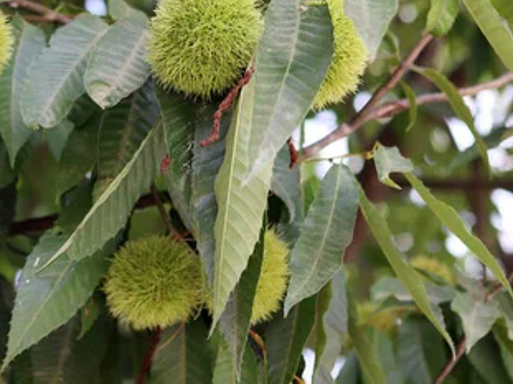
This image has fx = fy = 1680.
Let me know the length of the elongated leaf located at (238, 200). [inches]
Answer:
5.3
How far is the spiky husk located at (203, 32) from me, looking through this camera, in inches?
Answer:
38.8
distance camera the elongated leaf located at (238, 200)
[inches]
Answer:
36.5
